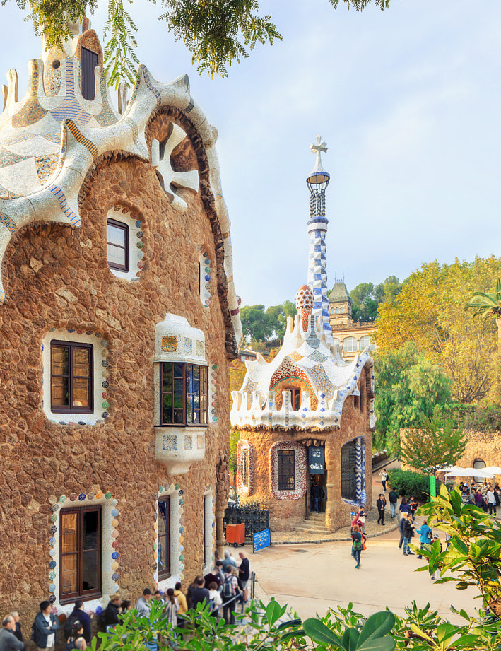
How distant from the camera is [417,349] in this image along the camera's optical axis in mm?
34238

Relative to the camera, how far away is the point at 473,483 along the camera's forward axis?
89.6 feet

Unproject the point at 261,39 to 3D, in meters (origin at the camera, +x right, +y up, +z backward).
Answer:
(0.05, 1.99, -4.27)

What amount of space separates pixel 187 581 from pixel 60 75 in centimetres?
997

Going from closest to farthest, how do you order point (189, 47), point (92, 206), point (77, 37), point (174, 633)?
point (174, 633) < point (189, 47) < point (92, 206) < point (77, 37)

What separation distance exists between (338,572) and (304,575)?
0.98 meters

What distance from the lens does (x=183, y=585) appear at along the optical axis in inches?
416

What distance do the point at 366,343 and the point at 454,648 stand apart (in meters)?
21.4

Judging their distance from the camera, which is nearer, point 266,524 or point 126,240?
point 126,240

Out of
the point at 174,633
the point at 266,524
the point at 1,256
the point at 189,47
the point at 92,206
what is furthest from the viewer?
the point at 266,524

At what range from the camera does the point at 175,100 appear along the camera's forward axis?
37.1 feet

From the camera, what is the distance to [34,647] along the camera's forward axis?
7.55 m

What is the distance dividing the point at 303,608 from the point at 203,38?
1073cm

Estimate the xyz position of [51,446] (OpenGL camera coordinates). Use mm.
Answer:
(-2954, -1798, -8225)

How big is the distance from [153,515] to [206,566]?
2824 mm

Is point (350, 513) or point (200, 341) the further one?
point (350, 513)

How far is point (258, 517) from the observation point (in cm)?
1894

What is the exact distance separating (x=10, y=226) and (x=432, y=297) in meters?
32.9

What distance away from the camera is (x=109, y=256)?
9.76 metres

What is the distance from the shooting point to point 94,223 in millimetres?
9221

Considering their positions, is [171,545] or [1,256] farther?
[171,545]

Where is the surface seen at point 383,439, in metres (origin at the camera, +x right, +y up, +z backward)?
(6.35, -5.58, -28.52)

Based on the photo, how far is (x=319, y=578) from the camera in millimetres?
14384
